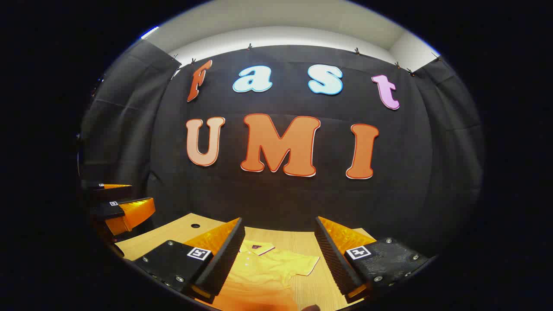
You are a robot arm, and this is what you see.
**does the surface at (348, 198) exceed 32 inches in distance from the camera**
no

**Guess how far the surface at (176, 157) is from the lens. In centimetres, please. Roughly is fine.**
about 65 centimetres

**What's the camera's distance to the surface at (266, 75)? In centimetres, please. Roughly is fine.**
about 62 centimetres

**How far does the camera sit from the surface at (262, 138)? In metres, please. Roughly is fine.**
about 0.63 metres

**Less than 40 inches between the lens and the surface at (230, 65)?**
yes

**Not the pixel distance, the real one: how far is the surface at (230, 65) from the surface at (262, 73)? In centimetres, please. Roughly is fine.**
about 24 centimetres

